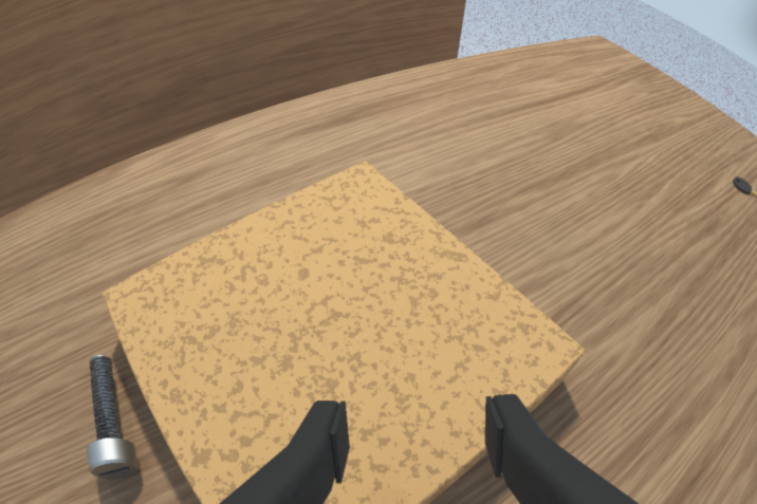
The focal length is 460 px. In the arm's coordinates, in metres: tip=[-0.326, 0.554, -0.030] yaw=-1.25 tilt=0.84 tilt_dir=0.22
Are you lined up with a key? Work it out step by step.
Key: pixel (748, 190)
Spot straight below the gripper: (407, 455)
Offset right in the picture ≈ 0.316 m
Offset up in the picture ≈ 0.208 m
Picture right, in the arm's axes = (cos(yaw), sin(yaw)) = (cos(-1.25), sin(-1.25)) = (0.315, -0.949)
Picture up, in the arm's axes = (-sin(yaw), cos(yaw)) = (0.949, 0.315)
Move = offset right × picture right + offset up × picture up = 0.316 × (0.315, -0.949) + 0.208 × (0.949, 0.315) = (0.297, -0.234) m
New position = tip + move = (-0.326, 0.554) + (0.297, -0.234) = (-0.029, 0.320) m
Length of the move = √(0.297² + (-0.234)²) = 0.378 m
Lined up (within 0.02 m)? 0.378 ≥ 0.02, so no
